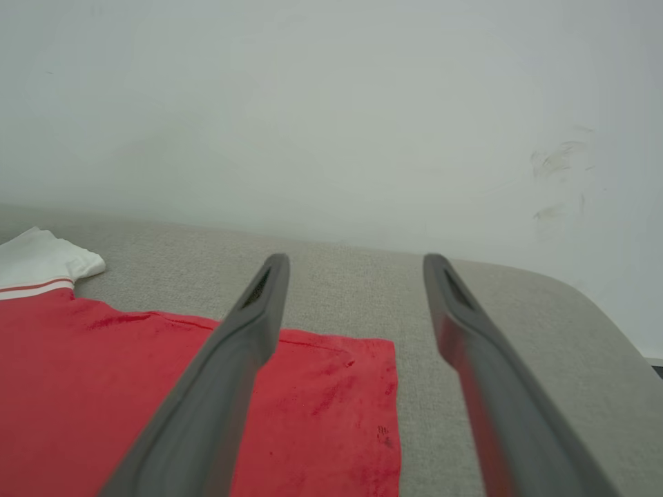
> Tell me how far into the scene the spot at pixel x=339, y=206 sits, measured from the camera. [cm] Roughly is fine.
Close to 60 cm.
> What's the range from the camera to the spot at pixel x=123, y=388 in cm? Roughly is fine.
23 cm from the camera.
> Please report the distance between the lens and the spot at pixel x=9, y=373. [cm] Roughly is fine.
I'd say 23 cm.
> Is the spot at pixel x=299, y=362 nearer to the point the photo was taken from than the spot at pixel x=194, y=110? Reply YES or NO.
YES
